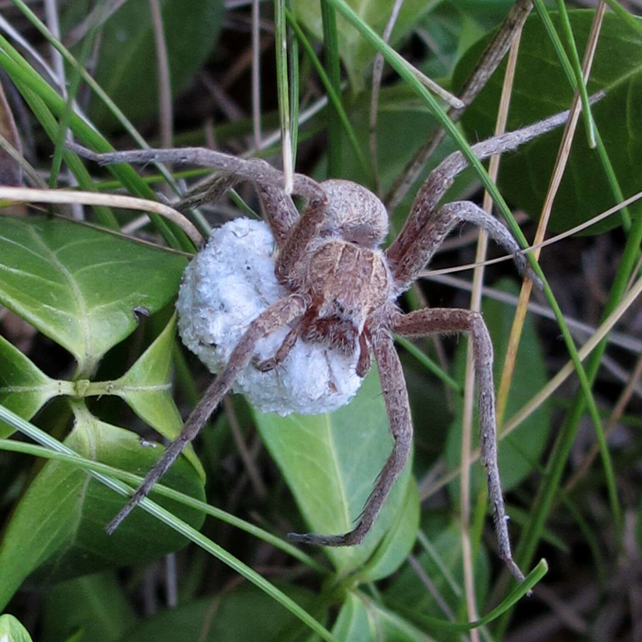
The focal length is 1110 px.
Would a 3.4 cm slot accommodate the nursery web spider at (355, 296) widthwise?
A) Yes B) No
B
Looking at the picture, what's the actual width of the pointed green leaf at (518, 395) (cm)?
1.1 cm.
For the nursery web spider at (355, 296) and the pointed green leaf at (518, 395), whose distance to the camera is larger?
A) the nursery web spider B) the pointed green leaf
B
